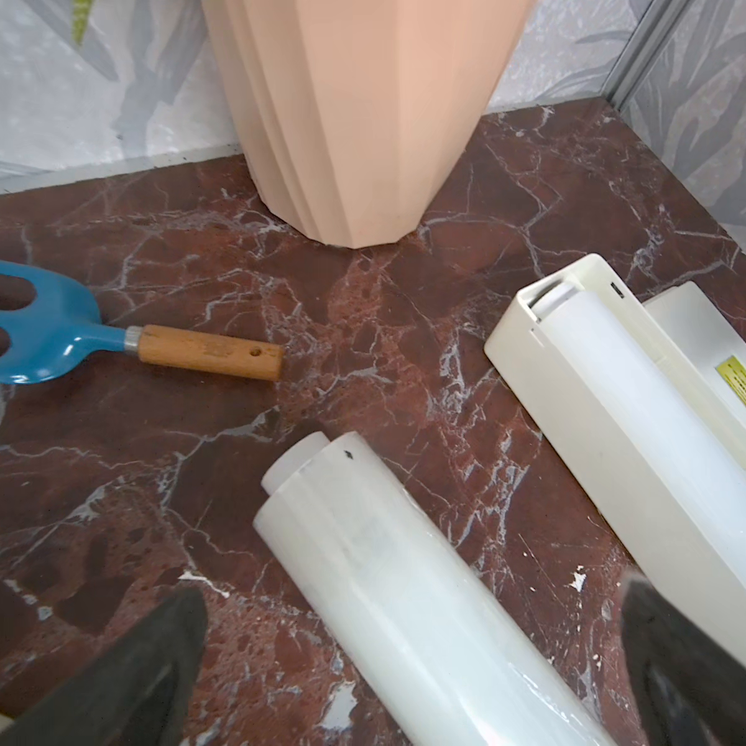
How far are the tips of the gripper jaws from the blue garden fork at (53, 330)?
Close to 256 mm.
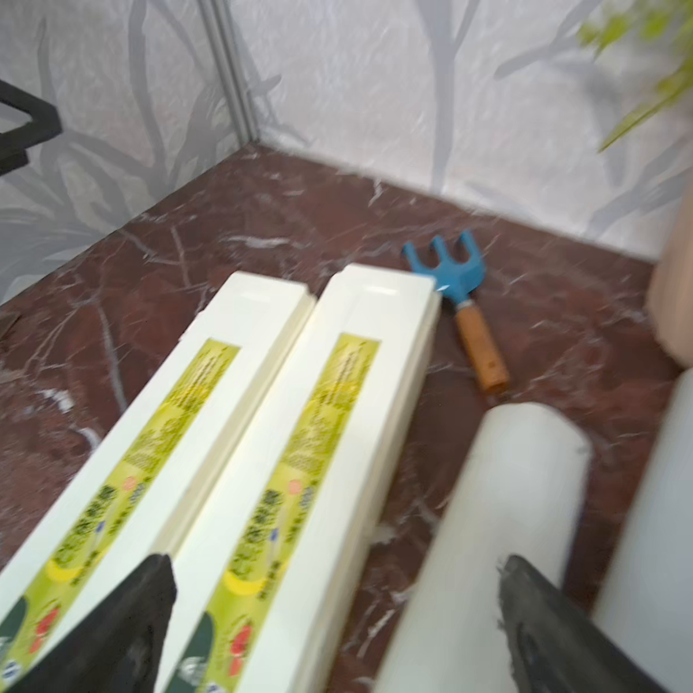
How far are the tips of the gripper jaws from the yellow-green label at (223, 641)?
Close to 122 mm.
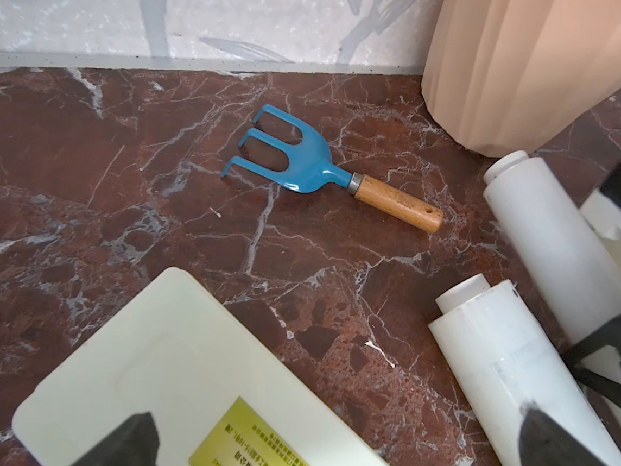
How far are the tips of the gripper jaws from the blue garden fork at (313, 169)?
Close to 243 mm.
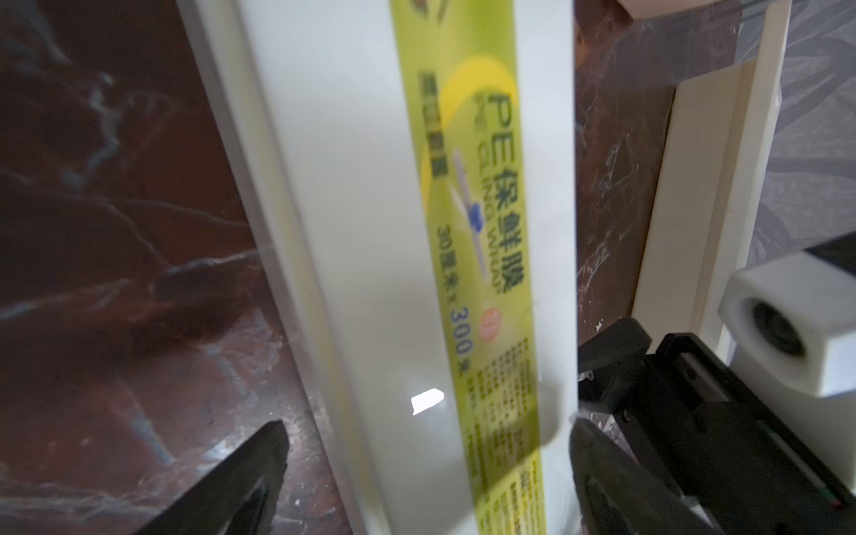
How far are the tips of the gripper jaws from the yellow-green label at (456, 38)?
Close to 99 mm.
